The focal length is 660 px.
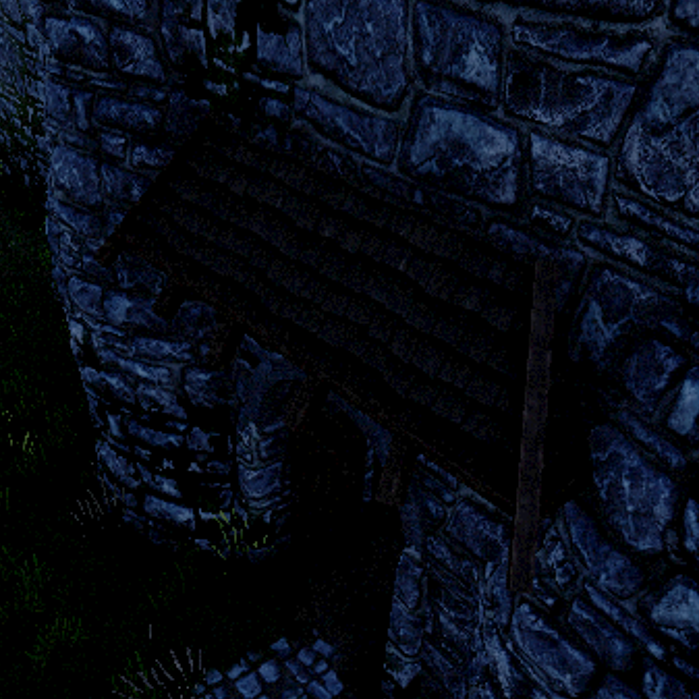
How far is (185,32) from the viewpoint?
7.62 m

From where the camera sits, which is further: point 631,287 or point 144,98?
point 144,98

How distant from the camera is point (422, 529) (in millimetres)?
6747

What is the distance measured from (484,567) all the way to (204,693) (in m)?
4.58

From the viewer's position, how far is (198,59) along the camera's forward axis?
24.9 ft

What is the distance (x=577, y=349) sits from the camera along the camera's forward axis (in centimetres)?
476

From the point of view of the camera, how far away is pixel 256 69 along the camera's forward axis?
6.86 metres

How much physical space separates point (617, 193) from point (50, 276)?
17206mm

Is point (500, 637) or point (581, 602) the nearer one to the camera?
point (581, 602)

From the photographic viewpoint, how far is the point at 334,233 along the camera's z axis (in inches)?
233

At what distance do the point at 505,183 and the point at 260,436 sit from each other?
5298mm

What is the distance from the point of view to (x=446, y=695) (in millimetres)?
7387

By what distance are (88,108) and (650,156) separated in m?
6.60

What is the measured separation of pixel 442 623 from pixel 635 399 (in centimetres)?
401

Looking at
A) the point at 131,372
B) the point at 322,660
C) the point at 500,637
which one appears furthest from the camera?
the point at 131,372

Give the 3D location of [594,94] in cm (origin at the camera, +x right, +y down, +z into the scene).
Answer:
(151, -151, 424)

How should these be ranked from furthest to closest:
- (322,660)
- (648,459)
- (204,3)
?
(322,660), (204,3), (648,459)

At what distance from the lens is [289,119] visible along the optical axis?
6.67 meters

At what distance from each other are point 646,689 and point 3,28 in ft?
73.4

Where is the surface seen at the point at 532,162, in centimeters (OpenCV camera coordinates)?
(126, -123, 471)

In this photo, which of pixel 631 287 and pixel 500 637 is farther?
pixel 500 637

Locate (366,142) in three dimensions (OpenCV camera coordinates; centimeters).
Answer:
(17, -167, 594)

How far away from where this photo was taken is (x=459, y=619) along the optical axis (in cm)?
677
